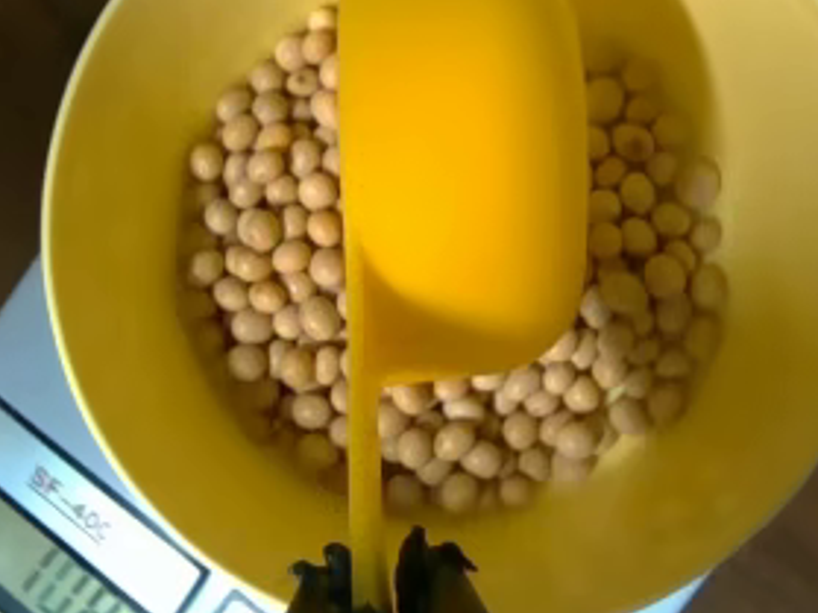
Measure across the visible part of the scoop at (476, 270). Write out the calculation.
Actual span ≈ 3.0 cm
Edges: (347, 273), (581, 268)
Span in pixels = √((581 − 347)² + (273 − 268)²) = 234 px
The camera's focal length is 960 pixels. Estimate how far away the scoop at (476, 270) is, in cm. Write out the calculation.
Depth = focal length × actual span ÷ span in pixels = 960 × 3.0 ÷ 234 = 12.3 cm
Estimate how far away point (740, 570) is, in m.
0.201
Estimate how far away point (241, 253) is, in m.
0.165
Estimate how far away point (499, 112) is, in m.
0.115
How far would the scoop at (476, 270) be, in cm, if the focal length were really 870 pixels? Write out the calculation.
Depth = focal length × actual span ÷ span in pixels = 870 × 3.0 ÷ 234 = 11.2 cm
